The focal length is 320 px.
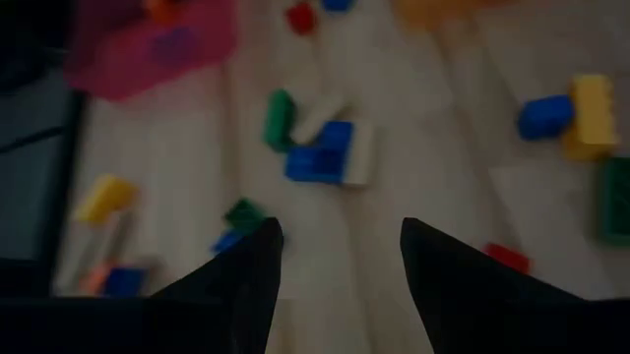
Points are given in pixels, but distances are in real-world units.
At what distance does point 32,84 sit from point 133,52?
2.635 m

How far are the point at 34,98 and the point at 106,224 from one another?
8.382 ft

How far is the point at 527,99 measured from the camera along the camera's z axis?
0.299 meters

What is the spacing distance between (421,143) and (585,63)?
0.164 m

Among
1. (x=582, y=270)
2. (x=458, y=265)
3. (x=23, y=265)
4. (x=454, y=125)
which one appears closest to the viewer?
(x=458, y=265)

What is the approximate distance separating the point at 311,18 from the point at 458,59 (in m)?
0.192

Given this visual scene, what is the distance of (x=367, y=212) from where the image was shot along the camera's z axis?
0.309m

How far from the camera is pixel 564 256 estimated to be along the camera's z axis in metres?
0.247

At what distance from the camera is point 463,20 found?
13.86 inches

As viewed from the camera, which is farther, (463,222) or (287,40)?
(287,40)

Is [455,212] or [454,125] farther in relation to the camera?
[454,125]

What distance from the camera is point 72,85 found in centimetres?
44.9

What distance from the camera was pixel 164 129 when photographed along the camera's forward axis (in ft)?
1.445

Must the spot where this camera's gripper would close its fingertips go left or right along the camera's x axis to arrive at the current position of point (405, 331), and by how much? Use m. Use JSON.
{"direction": "right", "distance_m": 0.063}

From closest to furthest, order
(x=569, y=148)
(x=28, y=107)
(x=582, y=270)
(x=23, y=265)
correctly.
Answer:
1. (x=582, y=270)
2. (x=569, y=148)
3. (x=23, y=265)
4. (x=28, y=107)

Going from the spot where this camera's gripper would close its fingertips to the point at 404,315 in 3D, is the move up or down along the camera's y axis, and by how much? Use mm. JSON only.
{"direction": "down", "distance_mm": 95}

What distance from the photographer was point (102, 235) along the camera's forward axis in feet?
1.276

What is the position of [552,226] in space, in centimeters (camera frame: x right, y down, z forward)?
(19.2, 3.8, 25.7)

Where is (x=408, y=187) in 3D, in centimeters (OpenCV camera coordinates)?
(8.7, 0.7, 30.6)

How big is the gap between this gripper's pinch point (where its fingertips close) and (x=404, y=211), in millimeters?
203

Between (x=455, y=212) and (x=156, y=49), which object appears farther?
(x=156, y=49)

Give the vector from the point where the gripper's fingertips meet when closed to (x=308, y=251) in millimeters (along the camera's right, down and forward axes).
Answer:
(-18, 51, 205)

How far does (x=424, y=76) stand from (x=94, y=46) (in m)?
0.522

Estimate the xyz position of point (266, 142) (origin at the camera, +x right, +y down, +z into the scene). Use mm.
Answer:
(-54, -41, 342)

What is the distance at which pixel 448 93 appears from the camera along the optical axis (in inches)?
12.84

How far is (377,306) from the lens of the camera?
0.278 m

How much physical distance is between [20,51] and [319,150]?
2787 millimetres
